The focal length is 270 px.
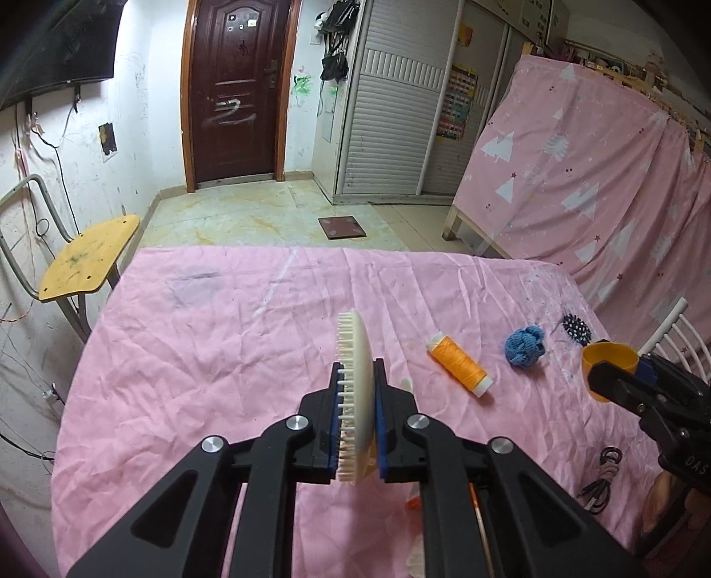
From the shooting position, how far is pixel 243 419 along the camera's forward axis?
14.2 cm

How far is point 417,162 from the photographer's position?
196.2 centimetres

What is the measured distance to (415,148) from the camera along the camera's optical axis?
185.8 centimetres

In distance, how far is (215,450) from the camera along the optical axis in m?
0.062

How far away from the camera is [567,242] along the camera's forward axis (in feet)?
3.494

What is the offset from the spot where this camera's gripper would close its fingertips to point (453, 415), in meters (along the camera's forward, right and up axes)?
(0.035, 0.065, -0.041)

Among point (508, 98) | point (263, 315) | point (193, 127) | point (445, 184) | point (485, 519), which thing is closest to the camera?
point (485, 519)

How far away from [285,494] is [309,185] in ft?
8.115

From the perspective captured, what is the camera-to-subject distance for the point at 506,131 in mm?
1222

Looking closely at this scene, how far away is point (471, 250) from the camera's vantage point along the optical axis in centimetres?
170.1

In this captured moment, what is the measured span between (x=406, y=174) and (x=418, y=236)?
1.995 feet

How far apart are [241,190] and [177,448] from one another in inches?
93.07

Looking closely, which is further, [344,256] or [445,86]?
[445,86]

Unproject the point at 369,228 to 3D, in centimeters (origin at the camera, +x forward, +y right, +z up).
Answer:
(182.1, 8.7, 50.9)

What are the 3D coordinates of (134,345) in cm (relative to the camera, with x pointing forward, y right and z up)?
(15.5, -17.0, -3.2)

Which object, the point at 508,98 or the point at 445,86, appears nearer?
the point at 508,98

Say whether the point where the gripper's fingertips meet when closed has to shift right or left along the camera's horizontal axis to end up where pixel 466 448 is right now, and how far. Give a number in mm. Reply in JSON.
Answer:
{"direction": "right", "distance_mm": 34}

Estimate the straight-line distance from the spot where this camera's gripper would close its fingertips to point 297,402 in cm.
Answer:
5.2

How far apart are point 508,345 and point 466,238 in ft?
5.577

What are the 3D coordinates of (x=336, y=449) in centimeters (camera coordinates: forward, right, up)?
(7.5, -0.6, -4.5)

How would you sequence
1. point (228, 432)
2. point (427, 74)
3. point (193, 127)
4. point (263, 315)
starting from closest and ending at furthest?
point (228, 432), point (263, 315), point (427, 74), point (193, 127)

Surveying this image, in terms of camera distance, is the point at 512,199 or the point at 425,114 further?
the point at 425,114

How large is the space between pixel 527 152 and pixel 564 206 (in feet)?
1.244

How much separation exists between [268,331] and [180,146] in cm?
241.5

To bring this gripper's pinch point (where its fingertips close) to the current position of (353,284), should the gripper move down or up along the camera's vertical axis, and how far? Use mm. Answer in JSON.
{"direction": "up", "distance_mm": 51}

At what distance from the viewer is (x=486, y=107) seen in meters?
1.742

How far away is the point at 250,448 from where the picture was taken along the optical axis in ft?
0.238
